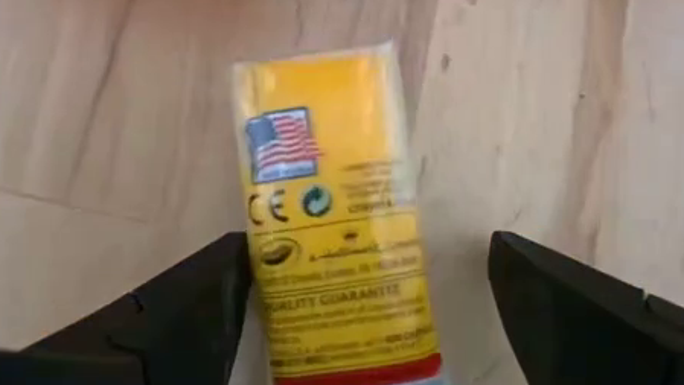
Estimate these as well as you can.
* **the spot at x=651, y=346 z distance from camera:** 6.4 centimeters
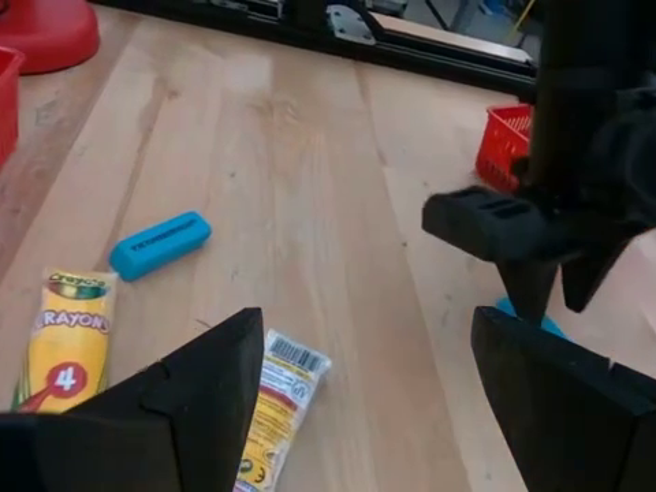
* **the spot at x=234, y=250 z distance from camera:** 27.7 centimeters
